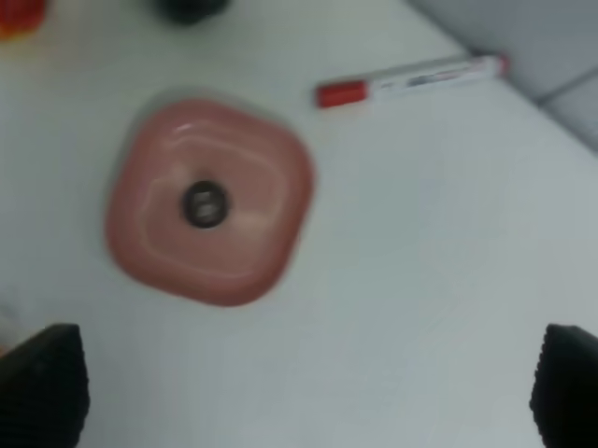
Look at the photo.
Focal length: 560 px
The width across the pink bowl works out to 132 millimeters.
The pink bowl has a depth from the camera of 398 millimeters.
